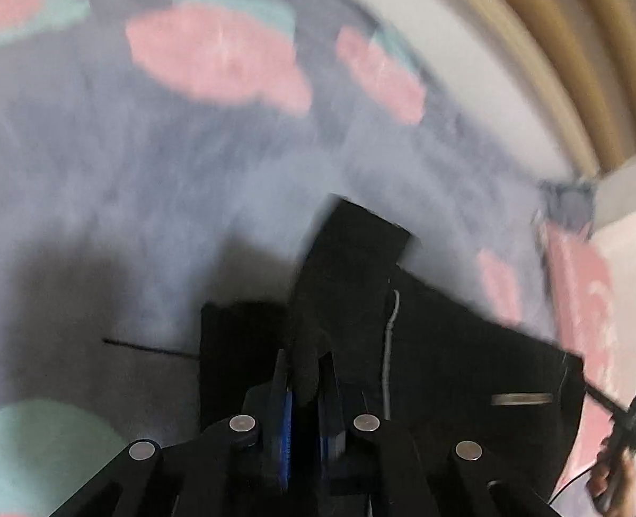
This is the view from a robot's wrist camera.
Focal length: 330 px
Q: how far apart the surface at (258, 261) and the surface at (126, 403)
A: 12 cm
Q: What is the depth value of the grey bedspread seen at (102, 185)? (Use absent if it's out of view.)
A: 16 cm
